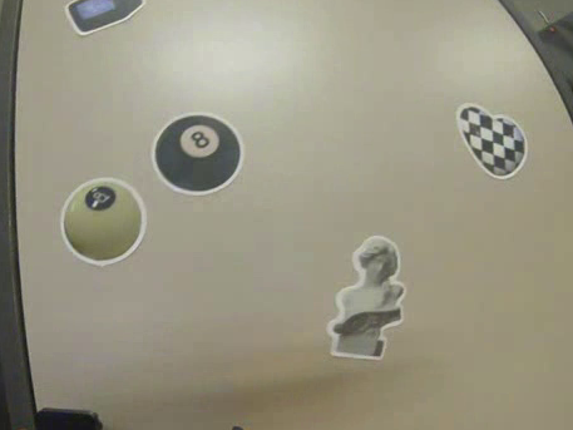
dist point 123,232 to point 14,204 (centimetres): 6.8
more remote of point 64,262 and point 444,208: point 444,208
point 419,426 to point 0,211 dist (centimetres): 27.2
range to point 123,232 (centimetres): 18.6
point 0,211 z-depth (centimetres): 17.8
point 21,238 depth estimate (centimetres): 17.8
